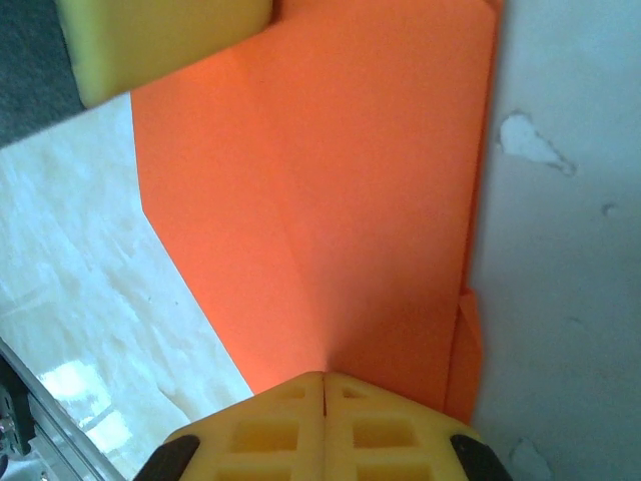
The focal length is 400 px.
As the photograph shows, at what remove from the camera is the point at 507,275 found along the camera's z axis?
0.06 metres

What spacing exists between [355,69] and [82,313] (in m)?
0.17

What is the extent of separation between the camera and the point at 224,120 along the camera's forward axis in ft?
0.30

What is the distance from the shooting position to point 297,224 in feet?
0.28

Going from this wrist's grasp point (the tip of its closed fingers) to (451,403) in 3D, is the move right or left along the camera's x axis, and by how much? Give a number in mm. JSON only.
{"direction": "right", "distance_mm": 24}

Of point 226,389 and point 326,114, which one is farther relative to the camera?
point 226,389

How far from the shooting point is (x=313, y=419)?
0.07 m

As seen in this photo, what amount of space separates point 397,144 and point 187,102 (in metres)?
0.06

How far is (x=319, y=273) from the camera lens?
8.6cm

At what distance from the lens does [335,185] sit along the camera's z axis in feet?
0.26

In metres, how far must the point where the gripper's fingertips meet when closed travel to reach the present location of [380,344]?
0.02

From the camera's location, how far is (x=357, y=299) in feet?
0.27

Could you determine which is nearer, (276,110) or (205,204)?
(276,110)

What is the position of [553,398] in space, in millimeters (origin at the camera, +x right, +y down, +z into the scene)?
(38, 25, 64)

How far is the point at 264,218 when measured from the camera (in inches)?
3.64

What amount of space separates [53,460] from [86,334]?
17.4 cm

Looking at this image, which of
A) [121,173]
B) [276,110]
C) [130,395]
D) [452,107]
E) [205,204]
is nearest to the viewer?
[452,107]

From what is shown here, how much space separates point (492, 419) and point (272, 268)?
0.182ft

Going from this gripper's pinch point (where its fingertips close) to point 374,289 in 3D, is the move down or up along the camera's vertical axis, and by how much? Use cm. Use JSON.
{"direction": "up", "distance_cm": 2.6}

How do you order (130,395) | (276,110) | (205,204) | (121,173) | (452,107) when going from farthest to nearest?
1. (130,395)
2. (121,173)
3. (205,204)
4. (276,110)
5. (452,107)

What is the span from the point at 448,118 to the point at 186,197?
0.244 feet

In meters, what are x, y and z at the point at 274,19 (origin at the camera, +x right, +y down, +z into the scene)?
(-0.009, -0.043, 0.075)

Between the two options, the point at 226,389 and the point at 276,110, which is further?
the point at 226,389

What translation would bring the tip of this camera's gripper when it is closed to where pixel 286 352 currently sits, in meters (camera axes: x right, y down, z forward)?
(-0.009, -0.008, 0.006)

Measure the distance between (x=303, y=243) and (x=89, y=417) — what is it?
195mm

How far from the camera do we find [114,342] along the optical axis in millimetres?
163

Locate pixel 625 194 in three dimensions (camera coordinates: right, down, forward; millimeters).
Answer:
(40, -7, 52)
